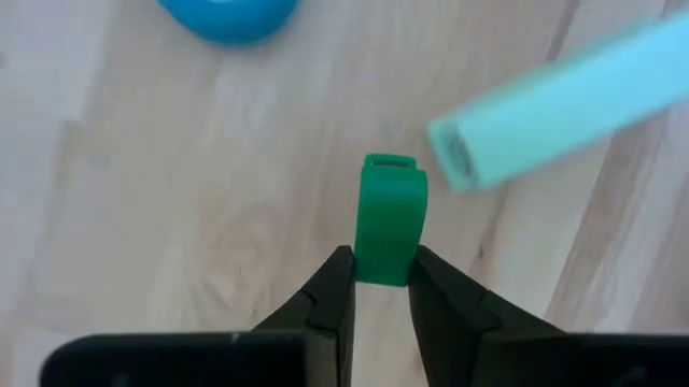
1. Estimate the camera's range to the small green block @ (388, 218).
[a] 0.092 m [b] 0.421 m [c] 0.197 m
a
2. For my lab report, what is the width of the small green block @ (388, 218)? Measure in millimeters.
18 mm.
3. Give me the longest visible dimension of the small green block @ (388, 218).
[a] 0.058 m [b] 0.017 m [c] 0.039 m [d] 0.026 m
c
